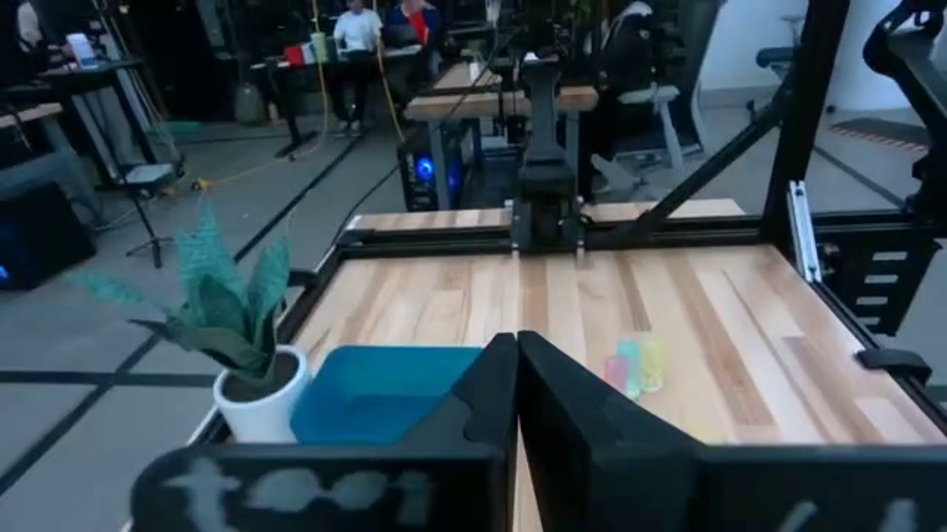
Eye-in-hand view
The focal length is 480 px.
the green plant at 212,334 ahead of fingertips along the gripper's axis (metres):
0.262
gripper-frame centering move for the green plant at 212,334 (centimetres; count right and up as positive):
(-23.4, -13.3)
